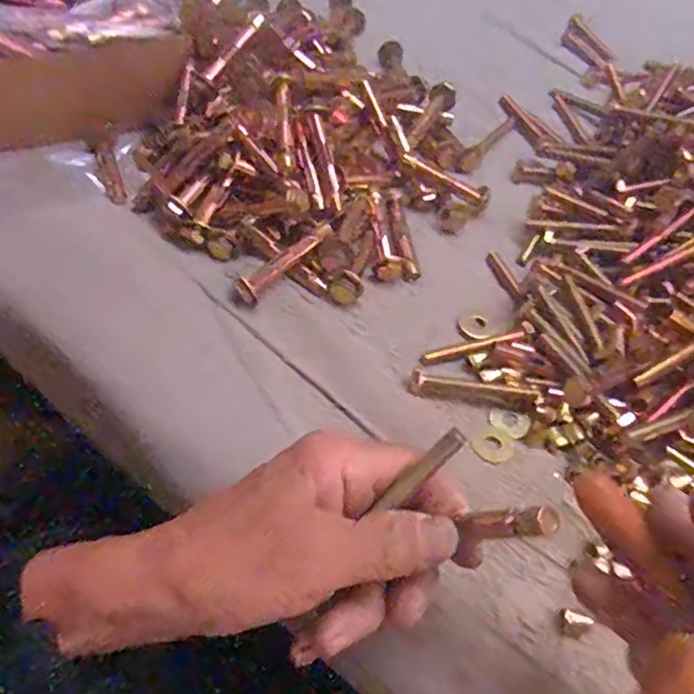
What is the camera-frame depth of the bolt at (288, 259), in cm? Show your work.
Opposite edges: (239, 303), (324, 222)
Actual size parallel to the image plane ~ 6.5 cm
Size in the image = sqrt((324 - 239)**2 + (303 - 222)**2) = 117 px
Focal length ~ 610 px
Distance = focal length * actual size / size in the image = 610 * 6.5 / 117 = 33.9 cm
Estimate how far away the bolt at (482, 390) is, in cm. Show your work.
Opposite edges: (407, 380), (540, 401)
Actual size parallel to the image plane ~ 6.8 cm
Size in the image = sqrt((540 - 407)**2 + (401 - 380)**2) = 135 px
Distance = focal length * actual size / size in the image = 610 * 6.8 / 135 = 30.7 cm
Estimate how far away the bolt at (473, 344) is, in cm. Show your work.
Opposite edges: (419, 361), (524, 333)
Actual size parallel to the image plane ~ 5.9 cm
Size in the image = sqrt((524 - 419)**2 + (361 - 333)**2) = 109 px
Distance = focal length * actual size / size in the image = 610 * 5.9 / 109 = 33.0 cm
